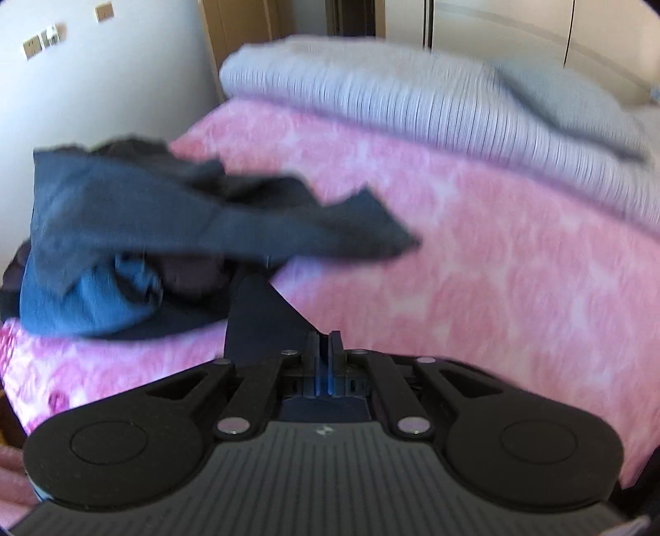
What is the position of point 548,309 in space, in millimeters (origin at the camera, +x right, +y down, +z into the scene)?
(308, 53, 346)

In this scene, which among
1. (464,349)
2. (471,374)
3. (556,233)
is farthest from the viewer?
(556,233)

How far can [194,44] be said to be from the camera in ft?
4.457

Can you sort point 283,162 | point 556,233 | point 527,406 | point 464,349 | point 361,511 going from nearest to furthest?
point 361,511 < point 527,406 < point 464,349 < point 556,233 < point 283,162

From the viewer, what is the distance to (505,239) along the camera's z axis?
42.5 centimetres

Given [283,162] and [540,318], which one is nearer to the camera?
[540,318]

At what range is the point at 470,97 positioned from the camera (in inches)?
19.98

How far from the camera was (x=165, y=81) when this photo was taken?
1332 millimetres

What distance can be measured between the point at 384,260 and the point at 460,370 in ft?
1.086

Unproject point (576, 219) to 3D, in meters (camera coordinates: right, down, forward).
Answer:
(0.477, -0.099, 0.439)

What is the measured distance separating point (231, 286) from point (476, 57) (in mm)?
1581

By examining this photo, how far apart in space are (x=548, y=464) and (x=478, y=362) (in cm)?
31.4

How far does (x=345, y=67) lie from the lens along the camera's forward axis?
1.937 feet

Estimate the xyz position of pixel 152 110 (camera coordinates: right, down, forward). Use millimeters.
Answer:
(-985, -908, 1347)

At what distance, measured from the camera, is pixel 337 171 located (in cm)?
54.3

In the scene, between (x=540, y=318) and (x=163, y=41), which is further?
(x=163, y=41)

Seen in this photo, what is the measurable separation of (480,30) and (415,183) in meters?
1.283

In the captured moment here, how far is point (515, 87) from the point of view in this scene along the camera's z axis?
544mm

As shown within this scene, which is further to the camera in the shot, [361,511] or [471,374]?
[471,374]

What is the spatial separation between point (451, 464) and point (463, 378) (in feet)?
0.128

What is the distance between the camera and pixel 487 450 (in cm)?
4.8

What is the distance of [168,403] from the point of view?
0.208 ft

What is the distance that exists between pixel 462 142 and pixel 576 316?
381mm
